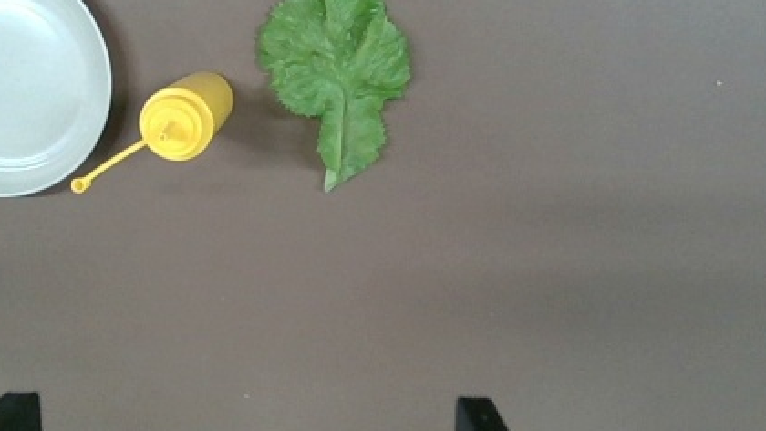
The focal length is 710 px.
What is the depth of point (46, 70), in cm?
58.2
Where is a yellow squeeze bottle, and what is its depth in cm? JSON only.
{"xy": [181, 117], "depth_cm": 43.7}
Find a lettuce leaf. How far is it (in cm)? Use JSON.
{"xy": [331, 52], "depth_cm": 56.5}
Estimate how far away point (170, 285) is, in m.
0.623
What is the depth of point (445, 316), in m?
0.620
